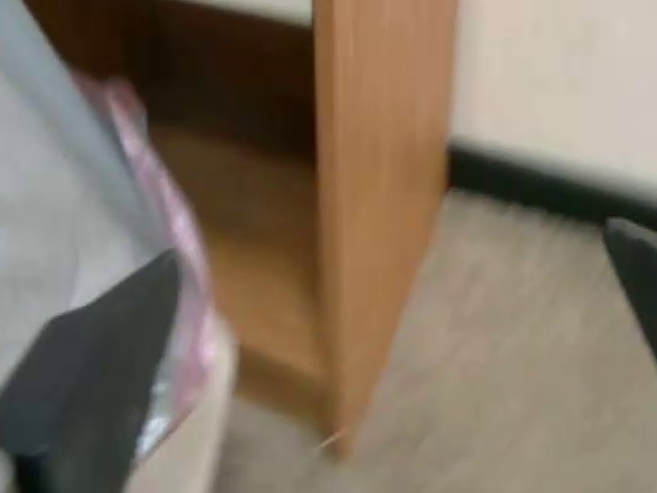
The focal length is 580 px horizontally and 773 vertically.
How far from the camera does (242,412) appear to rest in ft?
1.685

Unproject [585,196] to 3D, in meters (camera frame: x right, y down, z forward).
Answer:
(0.302, -0.044, 0.665)

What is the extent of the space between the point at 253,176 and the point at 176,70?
232 mm

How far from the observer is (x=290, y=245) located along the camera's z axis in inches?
21.31

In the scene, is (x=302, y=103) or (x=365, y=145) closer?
(x=365, y=145)

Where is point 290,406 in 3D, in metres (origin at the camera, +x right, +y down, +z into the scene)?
(-0.031, 0.100, 0.497)

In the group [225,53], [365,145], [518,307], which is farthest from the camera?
[225,53]

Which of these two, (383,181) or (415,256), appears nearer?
(383,181)

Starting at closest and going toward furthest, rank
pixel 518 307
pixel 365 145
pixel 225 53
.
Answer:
pixel 365 145, pixel 518 307, pixel 225 53

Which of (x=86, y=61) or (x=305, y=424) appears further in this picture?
(x=86, y=61)

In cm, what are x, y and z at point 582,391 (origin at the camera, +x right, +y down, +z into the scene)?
(21.9, 9.3, 49.6)

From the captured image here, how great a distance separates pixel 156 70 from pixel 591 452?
0.613m

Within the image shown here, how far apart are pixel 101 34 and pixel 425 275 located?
1.426 feet

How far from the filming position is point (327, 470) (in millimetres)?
468

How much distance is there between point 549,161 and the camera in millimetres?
684

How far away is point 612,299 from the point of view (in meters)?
0.561

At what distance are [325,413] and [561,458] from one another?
0.621ft

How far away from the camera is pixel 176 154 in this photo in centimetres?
64.4

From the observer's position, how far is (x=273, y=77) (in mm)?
739

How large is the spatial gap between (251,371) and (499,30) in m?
0.388

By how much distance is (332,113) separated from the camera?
361mm

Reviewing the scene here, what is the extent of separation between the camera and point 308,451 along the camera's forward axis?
48.1 centimetres

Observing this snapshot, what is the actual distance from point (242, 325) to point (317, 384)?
72 millimetres
